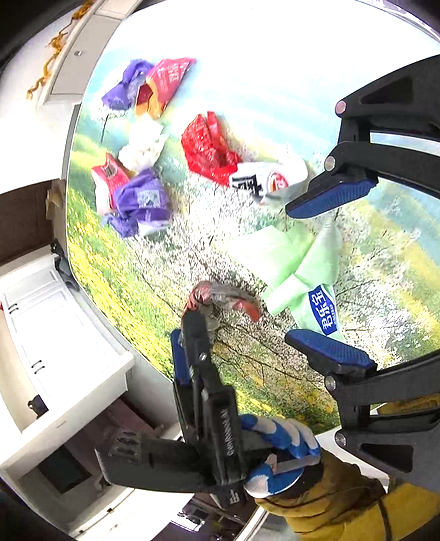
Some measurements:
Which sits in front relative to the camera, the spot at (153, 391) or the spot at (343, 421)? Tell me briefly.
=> The spot at (343, 421) is closer.
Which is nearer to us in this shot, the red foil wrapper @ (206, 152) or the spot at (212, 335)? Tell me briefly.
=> The nearer one is the red foil wrapper @ (206, 152).
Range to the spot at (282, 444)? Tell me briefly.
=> About 14.2 cm.
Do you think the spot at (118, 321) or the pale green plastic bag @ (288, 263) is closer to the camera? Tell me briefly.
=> The pale green plastic bag @ (288, 263) is nearer the lens.
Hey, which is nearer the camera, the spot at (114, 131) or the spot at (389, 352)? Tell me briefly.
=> The spot at (389, 352) is the nearer one.
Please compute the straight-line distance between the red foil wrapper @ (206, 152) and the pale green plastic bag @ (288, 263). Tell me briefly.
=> 9.2 cm or so.
